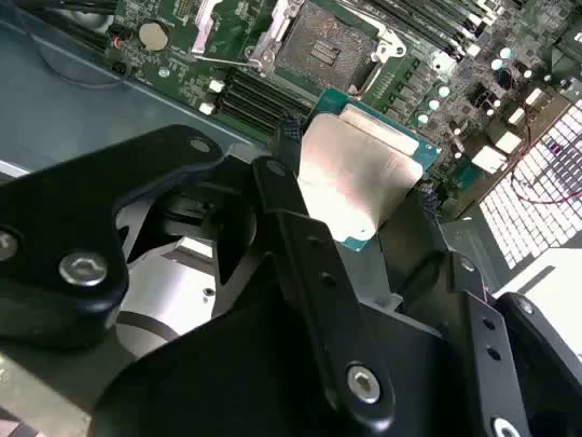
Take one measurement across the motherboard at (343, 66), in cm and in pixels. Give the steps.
Actual size ≈ 31.6 cm
Edges: (127, 66), (550, 66)
Apparent size = 550 - 127 = 423 px
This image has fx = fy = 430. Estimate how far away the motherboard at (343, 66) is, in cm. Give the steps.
Distance from the camera = focal length * actual size / apparent size = 430 * 31.6 / 423 = 32.1 cm
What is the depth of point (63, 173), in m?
0.077
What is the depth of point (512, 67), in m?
0.316
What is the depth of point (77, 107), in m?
0.273
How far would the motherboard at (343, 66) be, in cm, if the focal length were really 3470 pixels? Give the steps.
Distance from the camera = focal length * actual size / apparent size = 3470 * 31.6 / 423 = 259.2 cm
